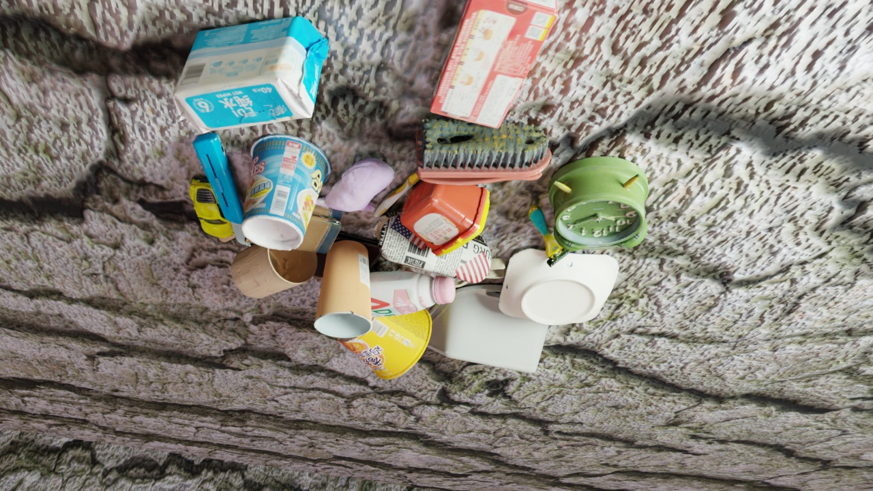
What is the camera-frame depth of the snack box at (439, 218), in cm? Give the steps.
Edges: (400, 218), (486, 218)
Physical size across the line of sight ≈ 10.6 cm
Size in the image = 486 - 400 = 86 px
Focal length ≈ 630 px
Depth = focal length * physical size / size in the image = 630 * 10.6 / 86 = 77.7 cm
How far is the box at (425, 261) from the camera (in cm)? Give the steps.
Edges: (375, 232), (490, 263)
Physical size across the line of sight ≈ 15.9 cm
Size in the image = sqrt((490 - 375)^2 + (263 - 232)^2) = 119 px
Depth = focal length * physical size / size in the image = 630 * 15.9 / 119 = 84.2 cm
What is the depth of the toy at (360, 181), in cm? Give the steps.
Edges: (333, 209), (383, 161)
Physical size across the line of sight ≈ 8.5 cm
Size in the image = sqrt((383 - 333)^2 + (209 - 161)^2) = 69 px
Depth = focal length * physical size / size in the image = 630 * 8.5 / 69 = 77.6 cm
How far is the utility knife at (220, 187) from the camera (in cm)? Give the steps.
Edges: (203, 133), (248, 243)
Physical size across the line of sight ≈ 15.1 cm
Size in the image = sqrt((248 - 203)^2 + (243 - 133)^2) = 119 px
Depth = focal length * physical size / size in the image = 630 * 15.1 / 119 = 79.9 cm
